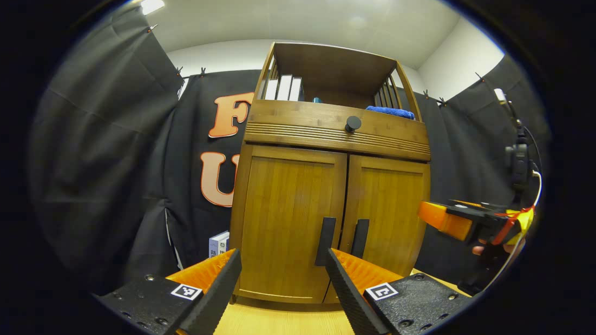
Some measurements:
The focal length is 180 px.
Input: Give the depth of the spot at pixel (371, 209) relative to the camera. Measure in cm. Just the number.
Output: 41.5
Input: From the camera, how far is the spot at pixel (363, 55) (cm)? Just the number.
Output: 60.5
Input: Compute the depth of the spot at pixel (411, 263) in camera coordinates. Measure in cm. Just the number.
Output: 38.2
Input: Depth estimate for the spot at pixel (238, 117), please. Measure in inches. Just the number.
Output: 35.0
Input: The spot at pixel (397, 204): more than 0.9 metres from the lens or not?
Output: No
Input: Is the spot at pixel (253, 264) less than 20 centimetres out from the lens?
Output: No
